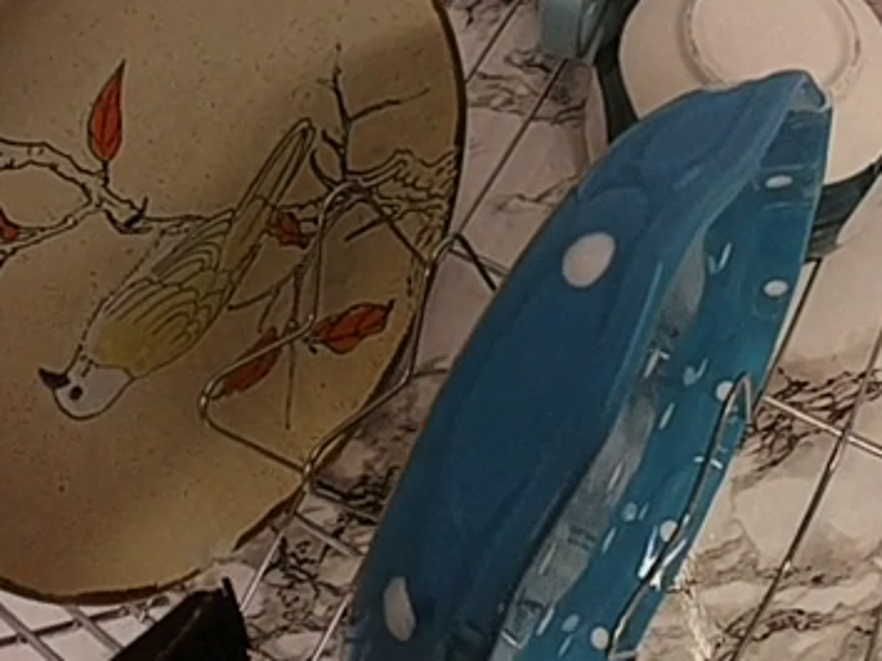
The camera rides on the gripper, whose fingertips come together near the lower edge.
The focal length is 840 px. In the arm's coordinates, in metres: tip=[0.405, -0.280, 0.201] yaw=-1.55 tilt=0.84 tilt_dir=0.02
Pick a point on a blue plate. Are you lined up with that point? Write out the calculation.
Blue plate: pixel (579, 440)
Where the gripper would land if lowered vertically: (580, 587)
Gap right in the picture ≈ 0.002 m
Gap up in the picture ≈ 0.025 m
Picture right, in the arm's axes = (cos(yaw), sin(yaw)) = (cos(-1.55), sin(-1.55)) = (0.021, -1.000)
Picture up, in the arm's axes = (-sin(yaw), cos(yaw)) = (1.000, 0.021)
Move = gap right × picture right + gap up × picture up = 0.002 × (0.021, -1.000) + 0.025 × (1.000, 0.021) = (0.025, -0.001) m
New position = tip + move = (0.405, -0.280) + (0.025, -0.001) = (0.430, -0.281) m
Distance to move = √(0.025² + (-0.001)²) = 0.025 m
Lined up (within 0.02 m)? 0.025 ≥ 0.02, so no
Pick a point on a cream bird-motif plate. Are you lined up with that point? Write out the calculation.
Cream bird-motif plate: pixel (163, 175)
Where the gripper would land if lowered vertically: (580, 587)
Gap right in the picture ≈ -0.097 m
Gap up in the picture ≈ 0.095 m
Picture right, in the arm's axes = (cos(yaw), sin(yaw)) = (cos(-1.55), sin(-1.55)) = (0.021, -1.000)
Picture up, in the arm's axes = (-sin(yaw), cos(yaw)) = (1.000, 0.021)
Move = gap right × picture right + gap up × picture up = -0.097 × (0.021, -1.000) + 0.095 × (1.000, 0.021) = (0.093, 0.099) m
New position = tip + move = (0.405, -0.280) + (0.093, 0.099) = (0.498, -0.181) m
Distance to move = √(0.093² + 0.099²) = 0.136 m
Lined up (within 0.02 m)? 0.136 ≥ 0.02, so no
